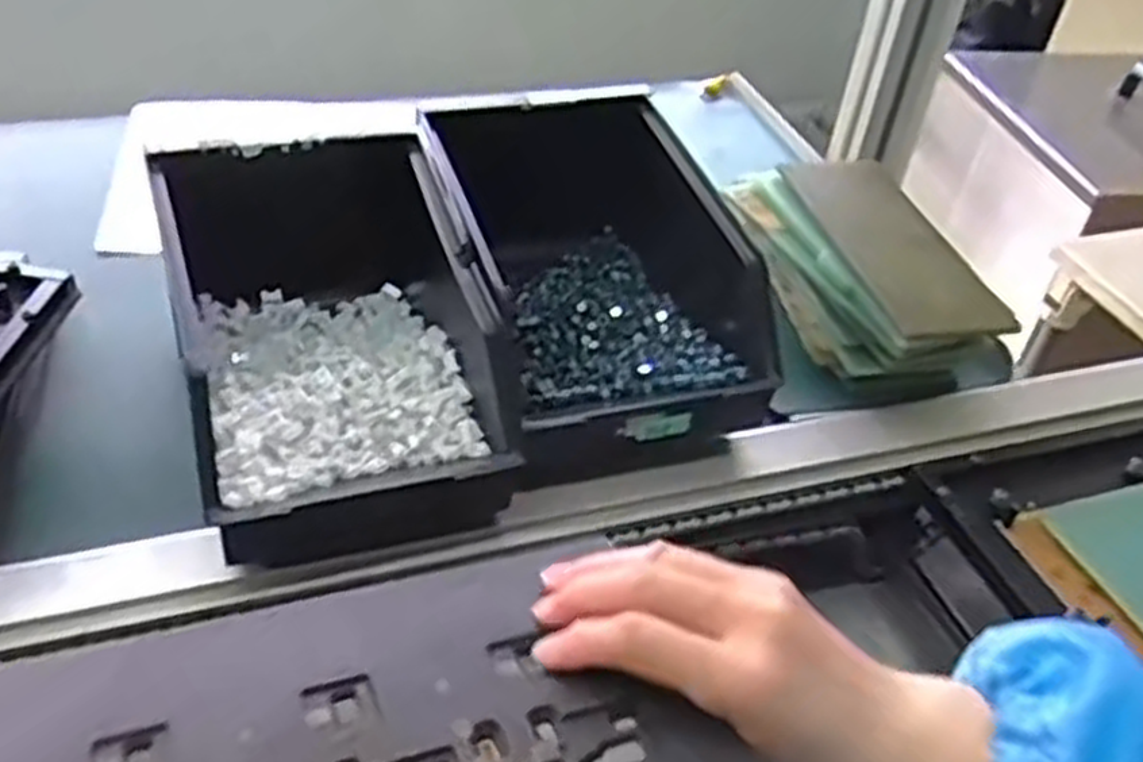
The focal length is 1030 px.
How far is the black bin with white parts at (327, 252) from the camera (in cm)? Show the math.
Edge pixels: (302, 141), (370, 551)
Physical size ≈ 22.8 cm
Size in pixels = √((370 - 302)² + (551 - 141)²) = 416 px
Depth = focal length × physical size / size in pixels = 1030 × 22.8 / 416 = 56.5 cm
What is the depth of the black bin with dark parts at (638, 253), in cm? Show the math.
Edge pixels: (522, 95), (631, 468)
Physical size ≈ 23.7 cm
Size in pixels = √((631 - 522)² + (468 - 95)²) = 389 px
Depth = focal length × physical size / size in pixels = 1030 × 23.7 / 389 = 62.8 cm
